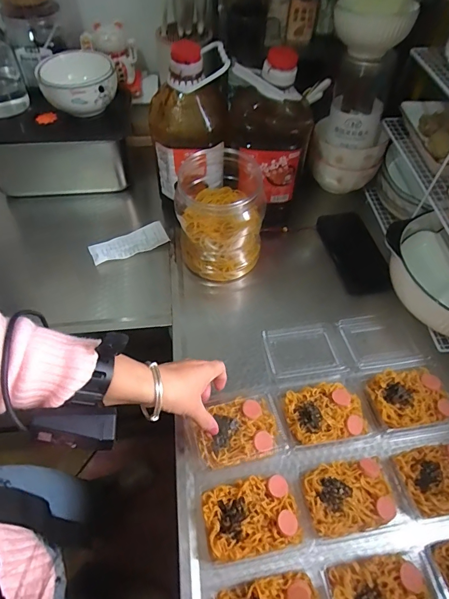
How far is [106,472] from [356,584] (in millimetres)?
896

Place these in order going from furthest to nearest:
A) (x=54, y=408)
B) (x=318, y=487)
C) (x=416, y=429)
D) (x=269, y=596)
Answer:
(x=416, y=429) → (x=318, y=487) → (x=269, y=596) → (x=54, y=408)

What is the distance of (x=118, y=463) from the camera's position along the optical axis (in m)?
1.117

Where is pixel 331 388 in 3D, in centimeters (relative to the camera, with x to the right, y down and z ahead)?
(13.8, 11.5, 49.0)

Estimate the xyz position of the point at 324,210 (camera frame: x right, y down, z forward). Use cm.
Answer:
(19.6, -17.5, 74.3)

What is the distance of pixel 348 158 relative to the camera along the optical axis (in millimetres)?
637

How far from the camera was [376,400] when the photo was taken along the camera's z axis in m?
0.481

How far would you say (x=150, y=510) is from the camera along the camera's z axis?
1099 millimetres

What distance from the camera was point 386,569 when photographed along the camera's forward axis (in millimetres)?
383

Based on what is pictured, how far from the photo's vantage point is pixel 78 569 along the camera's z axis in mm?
924

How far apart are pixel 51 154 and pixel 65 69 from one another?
0.489 ft

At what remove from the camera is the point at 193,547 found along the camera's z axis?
411mm

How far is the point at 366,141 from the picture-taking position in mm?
635

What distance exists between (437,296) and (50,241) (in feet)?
2.236

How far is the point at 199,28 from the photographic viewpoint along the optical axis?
697 mm

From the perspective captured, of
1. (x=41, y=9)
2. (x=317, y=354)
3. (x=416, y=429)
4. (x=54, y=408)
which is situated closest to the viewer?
(x=54, y=408)

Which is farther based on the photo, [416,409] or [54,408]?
[416,409]

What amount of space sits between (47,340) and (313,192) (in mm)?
578

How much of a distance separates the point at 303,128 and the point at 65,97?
372 millimetres

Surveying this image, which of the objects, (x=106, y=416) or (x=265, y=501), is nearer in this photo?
(x=106, y=416)

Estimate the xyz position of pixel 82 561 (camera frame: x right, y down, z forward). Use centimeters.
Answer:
(-35.7, 65.7, 94.7)

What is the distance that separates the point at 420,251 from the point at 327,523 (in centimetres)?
42.8

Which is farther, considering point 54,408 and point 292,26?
point 292,26
